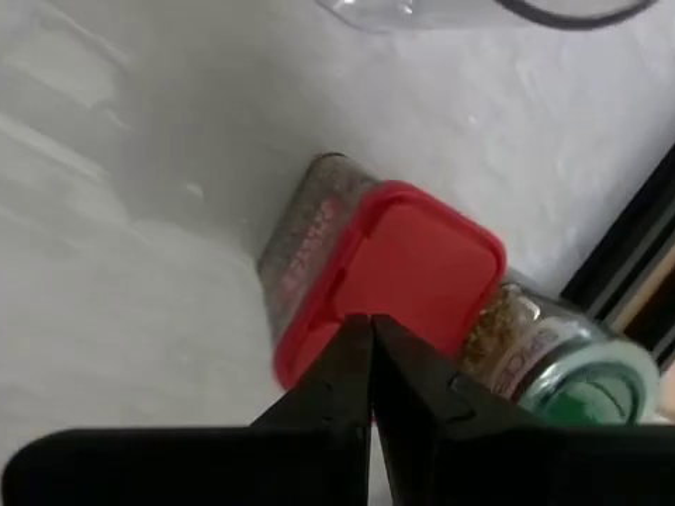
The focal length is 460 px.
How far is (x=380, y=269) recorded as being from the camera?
0.385 ft

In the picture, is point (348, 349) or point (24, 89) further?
point (24, 89)

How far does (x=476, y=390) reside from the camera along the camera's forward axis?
0.225ft

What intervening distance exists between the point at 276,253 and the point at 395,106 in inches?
3.04

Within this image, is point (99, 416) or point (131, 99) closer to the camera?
point (131, 99)

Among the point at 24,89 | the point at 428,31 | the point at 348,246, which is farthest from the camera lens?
the point at 428,31

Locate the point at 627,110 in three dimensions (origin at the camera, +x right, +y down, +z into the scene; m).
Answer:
(0.134, -0.066, 0.213)

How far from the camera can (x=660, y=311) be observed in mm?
245

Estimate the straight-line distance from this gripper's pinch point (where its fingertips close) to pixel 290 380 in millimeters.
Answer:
28

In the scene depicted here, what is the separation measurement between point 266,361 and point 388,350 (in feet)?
0.452

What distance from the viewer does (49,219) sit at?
170 millimetres

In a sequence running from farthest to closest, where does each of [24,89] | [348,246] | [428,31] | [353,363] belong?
1. [428,31]
2. [24,89]
3. [348,246]
4. [353,363]

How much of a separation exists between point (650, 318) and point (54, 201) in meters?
0.290

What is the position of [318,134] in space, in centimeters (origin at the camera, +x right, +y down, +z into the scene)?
(-0.8, -4.8, 18.4)

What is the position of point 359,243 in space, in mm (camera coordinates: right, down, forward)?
(5, -2, 115)

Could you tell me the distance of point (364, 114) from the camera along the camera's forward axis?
0.185m

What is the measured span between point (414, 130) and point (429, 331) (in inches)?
3.89

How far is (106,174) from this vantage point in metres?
0.170

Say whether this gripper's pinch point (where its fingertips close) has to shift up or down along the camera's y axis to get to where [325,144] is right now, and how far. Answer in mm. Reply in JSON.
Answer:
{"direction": "up", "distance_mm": 63}

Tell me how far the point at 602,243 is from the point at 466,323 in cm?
14.5

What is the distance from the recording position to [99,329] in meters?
0.187

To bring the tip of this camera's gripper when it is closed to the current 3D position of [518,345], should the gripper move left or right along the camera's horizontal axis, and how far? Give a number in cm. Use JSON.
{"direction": "right", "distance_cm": 4.0}

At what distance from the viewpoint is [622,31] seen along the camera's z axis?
7.87 inches

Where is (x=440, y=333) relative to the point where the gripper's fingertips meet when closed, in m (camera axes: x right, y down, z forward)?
(0.020, 0.003, 0.018)

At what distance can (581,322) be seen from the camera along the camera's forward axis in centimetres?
12.3

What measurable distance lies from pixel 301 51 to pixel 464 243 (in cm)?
10.1

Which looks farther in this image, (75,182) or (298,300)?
(75,182)
